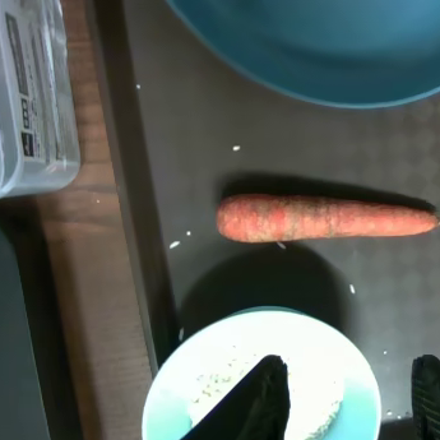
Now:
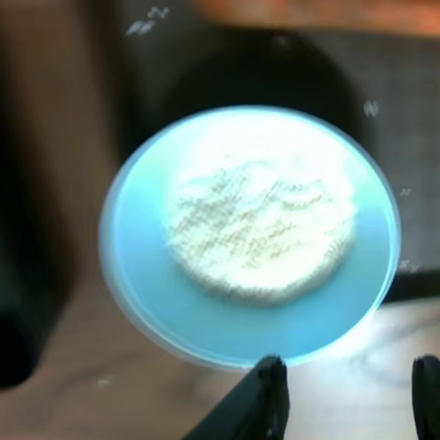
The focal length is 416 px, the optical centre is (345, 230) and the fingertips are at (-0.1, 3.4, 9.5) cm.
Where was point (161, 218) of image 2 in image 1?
[184, 405]
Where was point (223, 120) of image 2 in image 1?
[240, 322]
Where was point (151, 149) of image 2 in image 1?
[184, 353]
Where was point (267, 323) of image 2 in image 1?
out of view
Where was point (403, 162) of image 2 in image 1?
[381, 328]
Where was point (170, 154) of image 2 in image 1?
[196, 353]
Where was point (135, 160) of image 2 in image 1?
[169, 363]
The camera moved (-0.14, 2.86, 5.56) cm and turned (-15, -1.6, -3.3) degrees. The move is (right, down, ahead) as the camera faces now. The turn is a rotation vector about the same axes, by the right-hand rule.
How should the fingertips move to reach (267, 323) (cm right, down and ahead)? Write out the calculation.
Same point in image 1: out of view, so can't triangulate
Depth by eye ~ 20.7 cm
Right of the camera = (x - centre x) * depth / focal length = (267 - 345) * 20.7 / 416 = -3.9 cm
Down from the camera = (y - centre y) * depth / focal length = (323 - 230) * 20.7 / 416 = 4.6 cm
From the fingertips = (right, down, depth) - fingertips = (-3.9, 4.6, 20.7) - (-0.1, 3.4, 9.5) = (-3.8, 1.2, 11.2) cm
If I closed now, would that point be between the fingertips? no
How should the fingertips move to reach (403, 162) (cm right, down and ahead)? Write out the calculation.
Same point in image 1: (381, 328)
Lens distortion: small
Corrected for the turn = (381, 328) rotated by (15, 1.6, 3.3) degrees = (389, 220)
Parallax in y = 220 - 162 = 58 px
Pixels from centre = 220 - 230 = -10 px
Depth = (focal length * move down - pixels from centre * move ahead) / parallax = (416 * 2.86 - (-10) * 5.56) / 58 = (1189.76 - (-55.6)) / 58 = 1245.36 / 58 = 21.5 cm
Right of the camera = (x - centre x) * depth / focal length = (403 - 345) * 21.5 / 416 = 3.0 cm
Down from the camera = (y - centre y) * depth / focal length = (162 - 230) * 21.5 / 416 = -3.5 cm
From the fingertips = (right, down, depth) - fingertips = (3.0, -3.5, 21.5) - (-0.1, 3.4, 9.5) = (3.1, -6.9, 12.0) cm
If I closed now, would that point be between the fingertips? no
